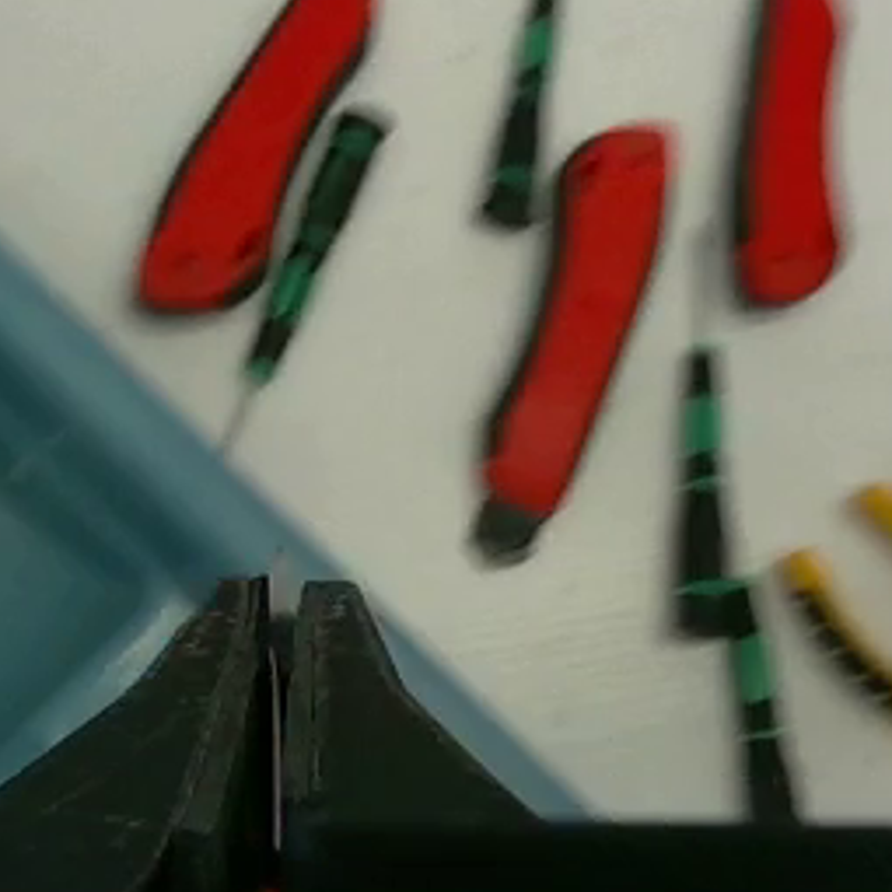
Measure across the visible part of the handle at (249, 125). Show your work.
Real size ≈ 3.1 cm
Edge pixels: (214, 110), (304, 150)
Apparent size = sqrt((304 - 214)^2 + (150 - 110)^2) = 98 px
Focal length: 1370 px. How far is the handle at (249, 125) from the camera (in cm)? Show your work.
Distance from the camera = focal length * real size / apparent size = 1370 * 3.1 / 98 = 43.3 cm
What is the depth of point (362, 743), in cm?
9.6
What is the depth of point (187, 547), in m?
0.33
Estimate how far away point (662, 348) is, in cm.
45.9
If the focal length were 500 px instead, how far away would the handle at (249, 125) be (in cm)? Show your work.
Distance from the camera = focal length * real size / apparent size = 500 * 3.1 / 98 = 15.8 cm
